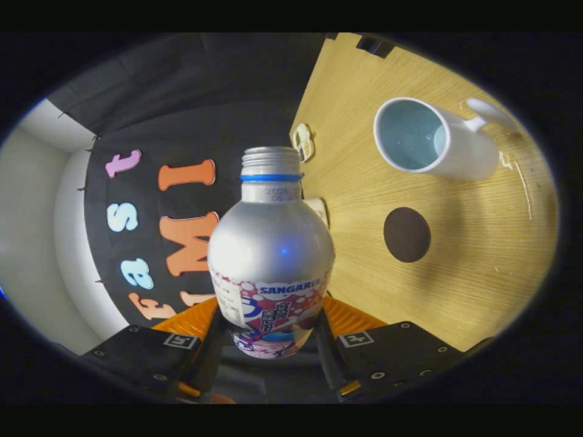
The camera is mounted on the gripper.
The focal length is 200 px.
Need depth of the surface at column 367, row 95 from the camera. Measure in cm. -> Roughly 18.9 cm.
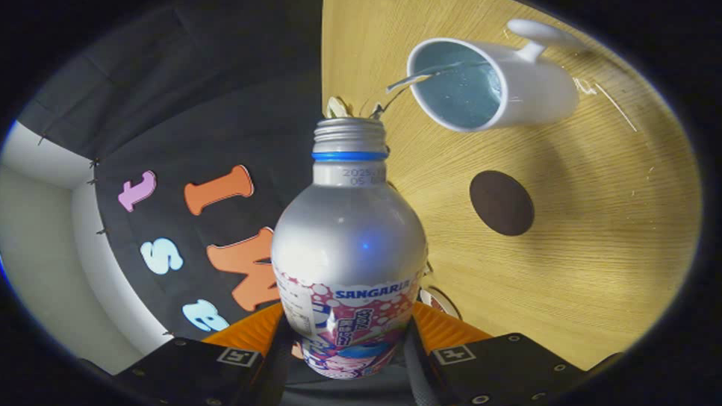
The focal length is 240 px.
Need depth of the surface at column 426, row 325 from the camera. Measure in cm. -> Roughly 9.8 cm.
